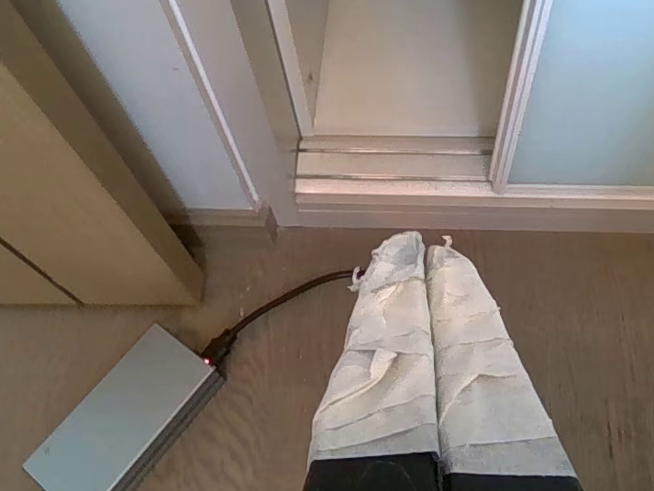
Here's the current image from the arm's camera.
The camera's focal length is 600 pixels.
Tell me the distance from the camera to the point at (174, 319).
78cm
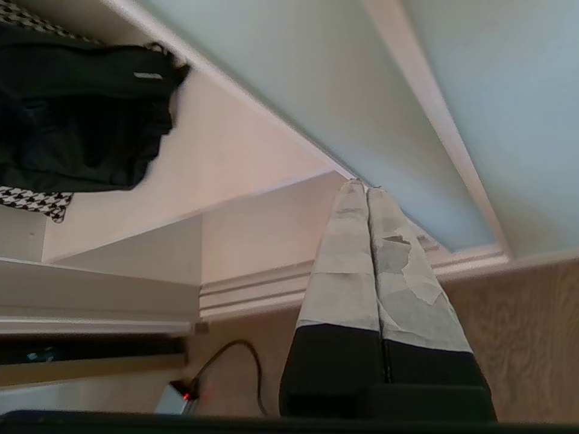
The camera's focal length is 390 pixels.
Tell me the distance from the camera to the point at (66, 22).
78cm
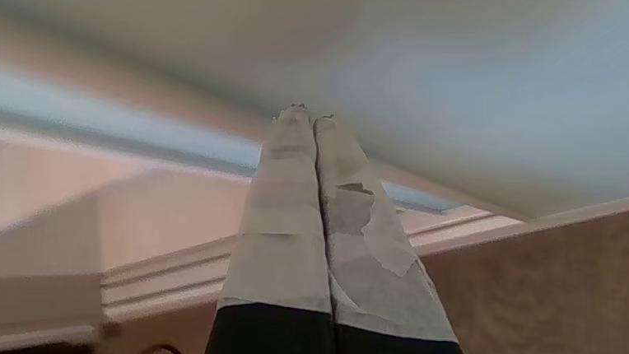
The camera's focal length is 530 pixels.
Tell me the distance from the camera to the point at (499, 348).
86cm
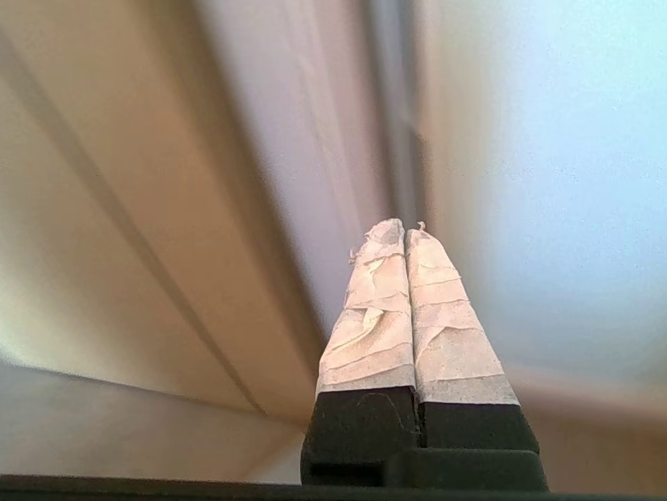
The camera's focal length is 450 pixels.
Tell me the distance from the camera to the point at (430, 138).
51cm
